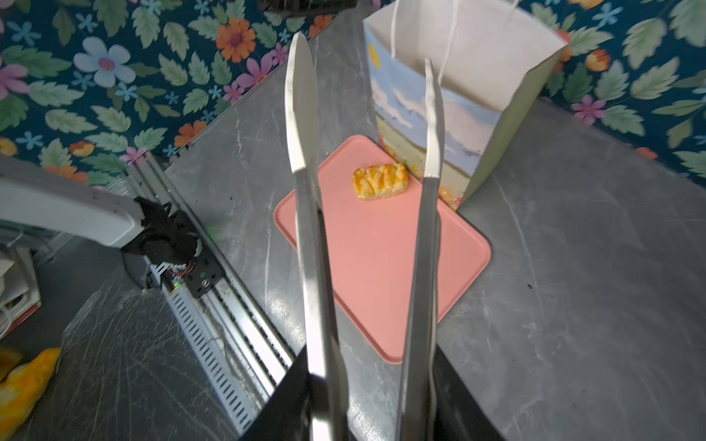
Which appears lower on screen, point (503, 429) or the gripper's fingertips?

point (503, 429)

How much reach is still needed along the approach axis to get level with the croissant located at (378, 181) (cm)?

39.6 centimetres

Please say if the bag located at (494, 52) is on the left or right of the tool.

right

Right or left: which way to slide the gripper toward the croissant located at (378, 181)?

right

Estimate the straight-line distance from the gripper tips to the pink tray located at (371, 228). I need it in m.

0.408 metres

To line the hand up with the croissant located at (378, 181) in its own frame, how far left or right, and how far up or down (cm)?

right by 2.4 centimetres, down by 7.9 centimetres

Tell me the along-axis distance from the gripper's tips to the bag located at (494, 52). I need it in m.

0.328 metres

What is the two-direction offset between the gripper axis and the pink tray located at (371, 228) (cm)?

right by 0.8 centimetres, down by 16.5 centimetres

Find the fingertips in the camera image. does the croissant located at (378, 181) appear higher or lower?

higher

